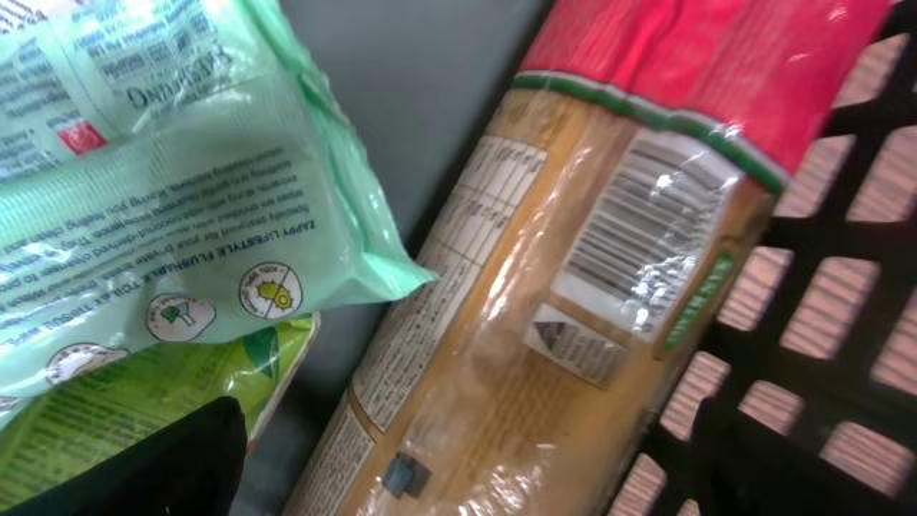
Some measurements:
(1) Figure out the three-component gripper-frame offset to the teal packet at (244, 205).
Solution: left by 4.1 cm, then up by 4.2 cm, then forward by 1.5 cm
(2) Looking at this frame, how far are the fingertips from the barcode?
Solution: 6.5 cm
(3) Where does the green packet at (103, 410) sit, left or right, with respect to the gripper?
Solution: left
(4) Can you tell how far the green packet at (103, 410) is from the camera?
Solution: 10.3 cm
